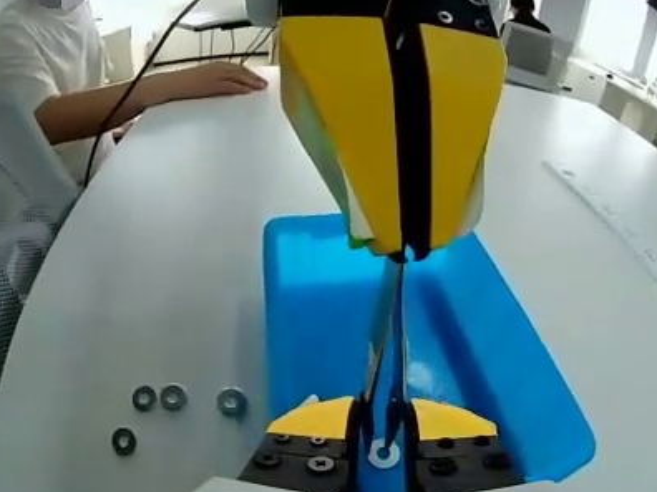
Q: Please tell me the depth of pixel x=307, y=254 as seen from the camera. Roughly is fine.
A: roughly 21 centimeters
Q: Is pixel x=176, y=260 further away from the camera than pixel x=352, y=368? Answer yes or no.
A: yes
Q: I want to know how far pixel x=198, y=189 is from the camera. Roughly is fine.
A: roughly 32 centimeters
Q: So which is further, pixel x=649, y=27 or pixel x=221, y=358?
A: pixel x=649, y=27
